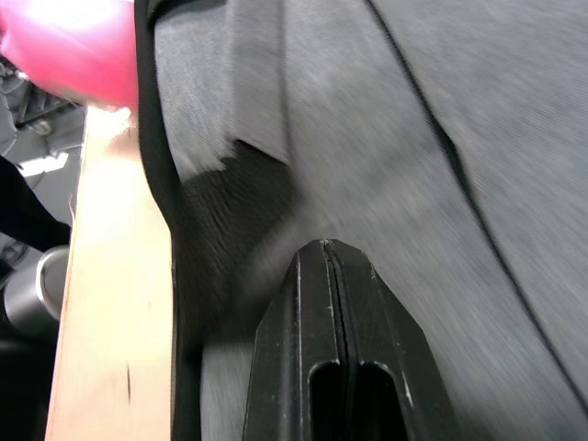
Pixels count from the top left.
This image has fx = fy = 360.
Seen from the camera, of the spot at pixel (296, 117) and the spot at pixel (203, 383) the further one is the spot at pixel (296, 117).
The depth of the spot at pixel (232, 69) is 10.8 cm.
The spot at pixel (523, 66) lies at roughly 9.9 cm from the camera.
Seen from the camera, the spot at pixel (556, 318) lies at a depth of 7.7 cm.
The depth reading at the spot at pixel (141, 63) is 12.6 cm.
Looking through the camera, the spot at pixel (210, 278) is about 9.2 cm away.
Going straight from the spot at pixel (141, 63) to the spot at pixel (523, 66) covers 12.1 cm.
